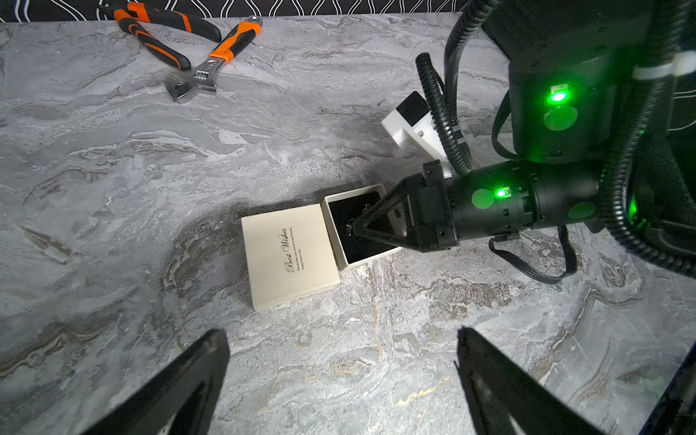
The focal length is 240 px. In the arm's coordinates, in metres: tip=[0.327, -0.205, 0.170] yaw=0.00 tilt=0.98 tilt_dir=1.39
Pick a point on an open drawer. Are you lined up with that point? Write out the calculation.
Open drawer: pixel (346, 208)
Where the gripper would land if lowered vertically: (302, 344)
Gap right in the image ≈ 0.039 m
Gap up in the image ≈ 0.129 m
Image right, in the arm's axes = (cos(yaw), sin(yaw)) = (cos(0.00), sin(0.00)) = (1.000, 0.000)
Image up, in the arm's axes = (-sin(yaw), cos(yaw)) = (0.000, 1.000)
Move = gap right · image right + gap up · image up = 0.039 · (1.000, 0.000) + 0.129 · (0.000, 1.000) = (0.039, 0.129) m
Target = tip + move = (0.327, -0.205) + (0.039, 0.129) = (0.366, -0.076) m
Distance to move = √(0.039² + 0.129²) = 0.135 m
Lined up (within 0.02 m)? 0.135 ≥ 0.02, so no
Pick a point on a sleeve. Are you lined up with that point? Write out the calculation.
Sleeve: pixel (289, 256)
Where the gripper would land if lowered vertically: (302, 344)
Gap right in the image ≈ -0.020 m
Gap up in the image ≈ 0.069 m
Image right, in the arm's axes = (cos(yaw), sin(yaw)) = (cos(0.00), sin(0.00)) = (1.000, 0.000)
Image up, in the arm's axes = (-sin(yaw), cos(yaw)) = (0.000, 1.000)
Move = gap right · image right + gap up · image up = -0.020 · (1.000, 0.000) + 0.069 · (0.000, 1.000) = (-0.020, 0.069) m
Target = tip + move = (0.327, -0.205) + (-0.020, 0.069) = (0.307, -0.136) m
Distance to move = √((-0.020)² + 0.069²) = 0.072 m
Lined up (within 0.02 m)? 0.072 ≥ 0.02, so no
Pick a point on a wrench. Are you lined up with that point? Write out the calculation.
Wrench: pixel (214, 64)
Where the gripper would land if lowered vertically: (302, 344)
Gap right in the image ≈ -0.146 m
Gap up in the image ≈ 0.325 m
Image right, in the arm's axes = (cos(yaw), sin(yaw)) = (cos(0.00), sin(0.00)) = (1.000, 0.000)
Image up, in the arm's axes = (-sin(yaw), cos(yaw)) = (0.000, 1.000)
Move = gap right · image right + gap up · image up = -0.146 · (1.000, 0.000) + 0.325 · (0.000, 1.000) = (-0.146, 0.325) m
Target = tip + move = (0.327, -0.205) + (-0.146, 0.325) = (0.181, 0.120) m
Distance to move = √((-0.146)² + 0.325²) = 0.356 m
Lined up (within 0.02 m)? 0.356 ≥ 0.02, so no
